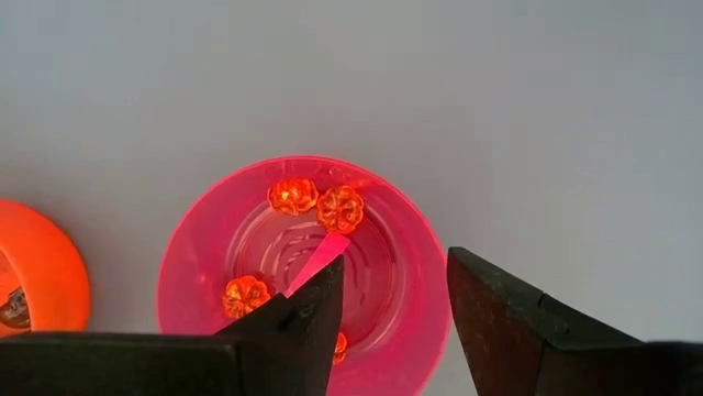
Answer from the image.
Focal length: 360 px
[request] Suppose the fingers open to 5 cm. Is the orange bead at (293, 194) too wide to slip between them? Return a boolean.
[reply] False
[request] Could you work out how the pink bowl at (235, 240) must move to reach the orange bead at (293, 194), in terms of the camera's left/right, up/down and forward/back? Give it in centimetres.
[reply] 3.2 cm right, 2.3 cm up and 1.5 cm back.
